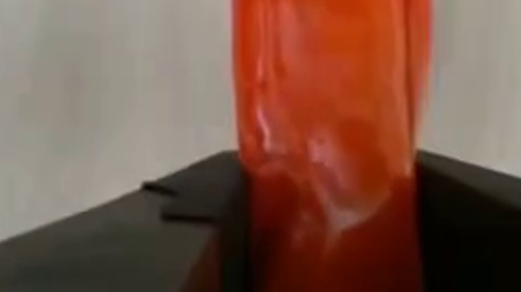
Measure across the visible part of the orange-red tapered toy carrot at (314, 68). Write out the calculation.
True size ≈ 2.6 cm
Edge pixels: (235, 70), (425, 66)
Apparent size = √((425 - 235)² + (70 - 66)²) = 190 px
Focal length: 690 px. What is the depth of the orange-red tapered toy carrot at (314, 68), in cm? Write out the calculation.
Depth = focal length · true size / apparent size = 690 · 2.6 / 190 = 9.4 cm
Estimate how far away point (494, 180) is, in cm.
8.2
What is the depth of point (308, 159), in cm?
8.7
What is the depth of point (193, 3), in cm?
14.3
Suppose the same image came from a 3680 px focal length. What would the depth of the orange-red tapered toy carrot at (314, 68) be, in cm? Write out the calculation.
Depth = focal length · true size / apparent size = 3680 · 2.6 / 190 = 50.4 cm
